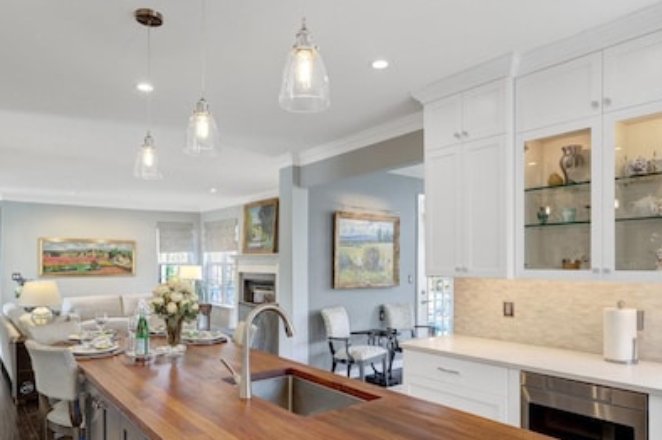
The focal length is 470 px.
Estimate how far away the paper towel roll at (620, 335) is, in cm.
247.1
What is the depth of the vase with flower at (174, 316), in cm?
277.3
